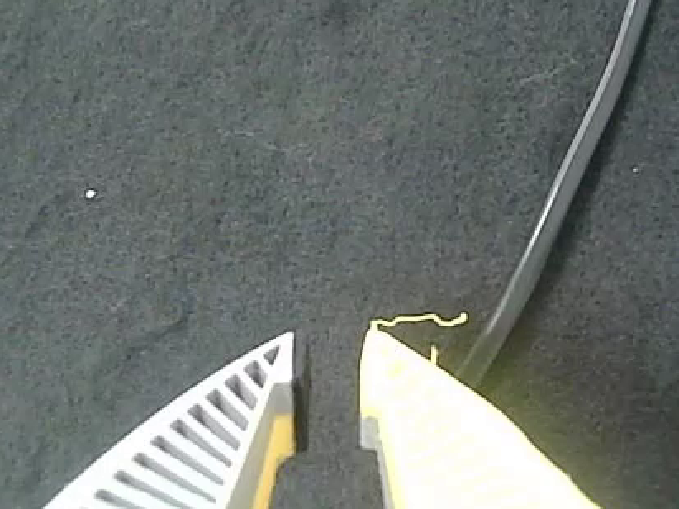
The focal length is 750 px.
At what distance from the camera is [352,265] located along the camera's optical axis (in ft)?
0.500

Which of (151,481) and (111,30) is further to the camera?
(111,30)

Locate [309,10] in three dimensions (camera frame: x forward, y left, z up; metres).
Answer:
(0.165, 0.007, 0.054)

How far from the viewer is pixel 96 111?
17.4 centimetres

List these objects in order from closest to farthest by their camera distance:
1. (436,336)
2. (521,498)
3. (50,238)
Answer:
(521,498)
(436,336)
(50,238)

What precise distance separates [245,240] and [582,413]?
0.075 m

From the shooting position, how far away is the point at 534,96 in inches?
5.88

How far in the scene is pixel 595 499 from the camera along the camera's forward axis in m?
0.134

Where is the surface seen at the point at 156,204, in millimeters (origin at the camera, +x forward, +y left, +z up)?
(166, 41, 11)

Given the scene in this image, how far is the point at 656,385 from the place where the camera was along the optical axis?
0.442 ft

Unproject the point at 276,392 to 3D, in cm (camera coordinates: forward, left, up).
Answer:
(11.3, 0.9, -2.1)

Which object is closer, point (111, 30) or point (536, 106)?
point (536, 106)

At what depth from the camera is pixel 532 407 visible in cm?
13.9

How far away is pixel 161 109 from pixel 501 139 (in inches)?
3.00

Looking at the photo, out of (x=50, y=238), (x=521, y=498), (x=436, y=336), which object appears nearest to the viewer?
(x=521, y=498)

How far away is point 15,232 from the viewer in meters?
0.174

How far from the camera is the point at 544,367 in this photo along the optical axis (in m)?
0.140

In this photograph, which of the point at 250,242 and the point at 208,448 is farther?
the point at 250,242

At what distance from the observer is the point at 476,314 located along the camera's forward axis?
0.145m

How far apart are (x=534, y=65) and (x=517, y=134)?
15mm

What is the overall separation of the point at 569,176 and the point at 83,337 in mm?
107

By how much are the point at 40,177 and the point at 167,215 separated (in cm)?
3.5
